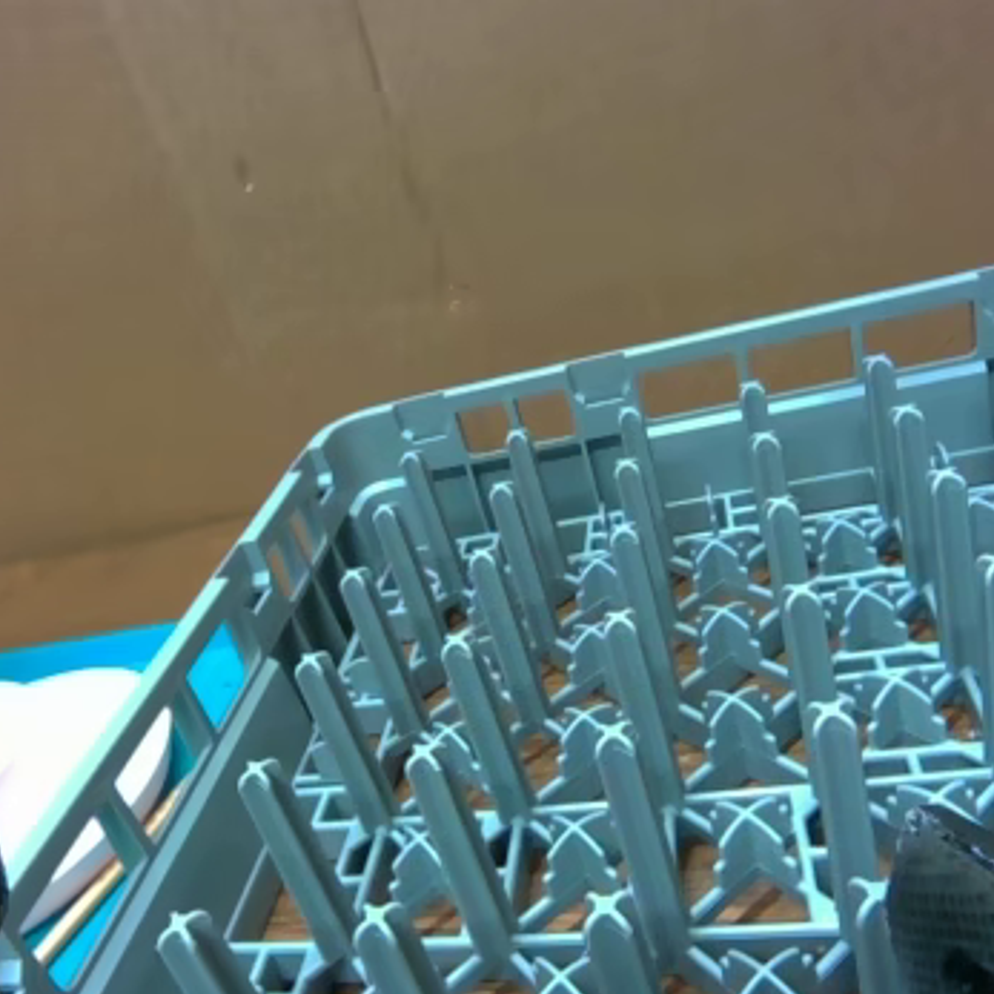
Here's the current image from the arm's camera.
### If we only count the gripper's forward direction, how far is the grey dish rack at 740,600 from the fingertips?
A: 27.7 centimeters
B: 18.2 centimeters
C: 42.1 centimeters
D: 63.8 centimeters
A

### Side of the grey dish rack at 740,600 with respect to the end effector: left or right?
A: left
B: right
B

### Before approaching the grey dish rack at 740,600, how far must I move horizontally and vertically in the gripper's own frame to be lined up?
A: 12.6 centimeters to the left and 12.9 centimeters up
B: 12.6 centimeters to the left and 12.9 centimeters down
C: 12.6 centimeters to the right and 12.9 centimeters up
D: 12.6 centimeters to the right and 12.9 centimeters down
D

